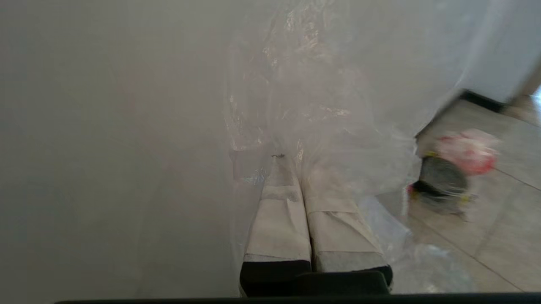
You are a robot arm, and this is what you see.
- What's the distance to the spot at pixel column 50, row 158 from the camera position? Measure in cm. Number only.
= 23.0
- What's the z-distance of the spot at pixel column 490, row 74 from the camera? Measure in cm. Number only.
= 122.1
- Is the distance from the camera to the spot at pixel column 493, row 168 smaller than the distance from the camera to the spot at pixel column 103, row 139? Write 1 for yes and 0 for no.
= 0
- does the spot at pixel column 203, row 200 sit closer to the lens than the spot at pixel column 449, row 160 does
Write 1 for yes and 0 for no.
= 1
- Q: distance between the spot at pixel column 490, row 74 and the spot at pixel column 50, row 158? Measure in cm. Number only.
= 157.4
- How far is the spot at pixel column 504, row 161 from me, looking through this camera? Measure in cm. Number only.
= 104.4
